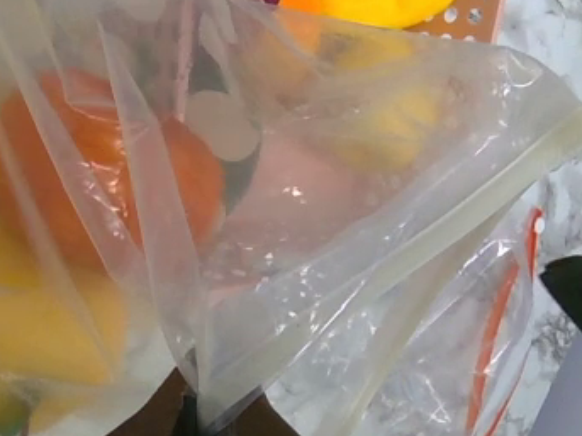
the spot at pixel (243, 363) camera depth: 12 centimetres
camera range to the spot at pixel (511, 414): 77 centimetres
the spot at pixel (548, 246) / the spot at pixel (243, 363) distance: 64 centimetres
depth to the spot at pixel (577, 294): 21 centimetres
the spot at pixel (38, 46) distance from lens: 23 centimetres
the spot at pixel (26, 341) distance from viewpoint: 21 centimetres
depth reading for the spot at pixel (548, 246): 71 centimetres
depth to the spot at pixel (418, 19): 38 centimetres
